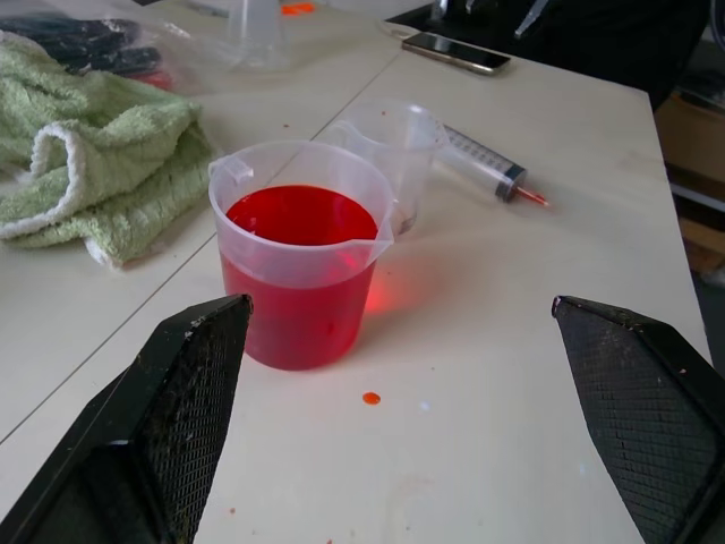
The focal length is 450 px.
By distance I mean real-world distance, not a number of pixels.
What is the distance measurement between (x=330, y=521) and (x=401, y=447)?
0.181 ft

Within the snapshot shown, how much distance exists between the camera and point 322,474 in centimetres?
23.3

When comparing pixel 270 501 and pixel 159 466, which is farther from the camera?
pixel 270 501

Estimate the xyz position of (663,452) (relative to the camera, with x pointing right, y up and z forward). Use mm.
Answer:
(46, -27, 68)

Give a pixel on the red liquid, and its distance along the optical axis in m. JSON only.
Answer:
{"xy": [300, 215], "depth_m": 0.279}

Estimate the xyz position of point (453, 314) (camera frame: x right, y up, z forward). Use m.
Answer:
(0.066, -0.029, 0.323)

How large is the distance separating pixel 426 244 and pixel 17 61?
0.356 m

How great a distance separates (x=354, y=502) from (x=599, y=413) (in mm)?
174

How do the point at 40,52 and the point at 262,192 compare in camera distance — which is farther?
the point at 40,52

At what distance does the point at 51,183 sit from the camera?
1.015 feet

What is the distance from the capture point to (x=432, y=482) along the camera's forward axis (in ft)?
0.780

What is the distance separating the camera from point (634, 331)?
0.075 meters

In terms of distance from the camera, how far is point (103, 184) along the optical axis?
1.004 feet

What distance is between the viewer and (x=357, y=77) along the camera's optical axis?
1.975 ft

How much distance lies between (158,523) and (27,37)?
49.2 cm

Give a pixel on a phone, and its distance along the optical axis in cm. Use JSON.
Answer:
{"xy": [458, 51], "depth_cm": 71.4}

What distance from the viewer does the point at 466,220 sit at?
16.00 inches

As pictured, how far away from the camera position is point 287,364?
26.7 centimetres

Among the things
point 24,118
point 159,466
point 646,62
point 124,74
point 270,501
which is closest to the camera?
point 159,466
